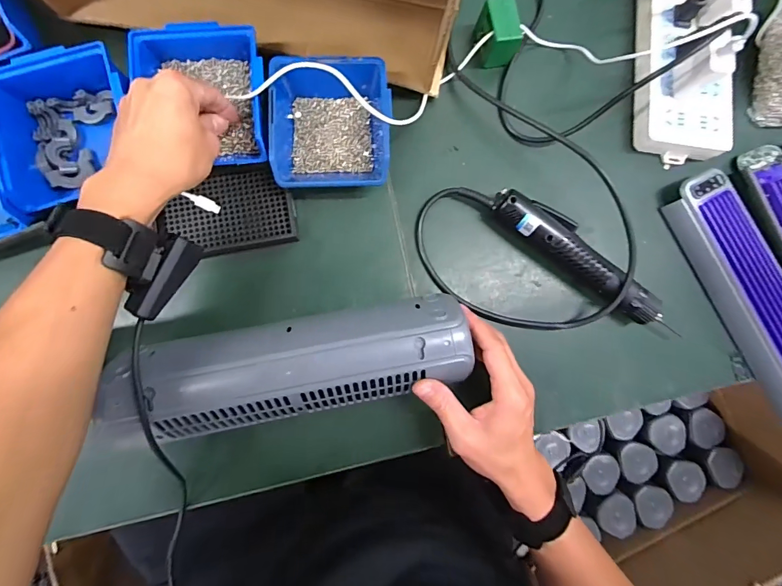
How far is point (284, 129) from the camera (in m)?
0.380
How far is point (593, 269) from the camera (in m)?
0.404
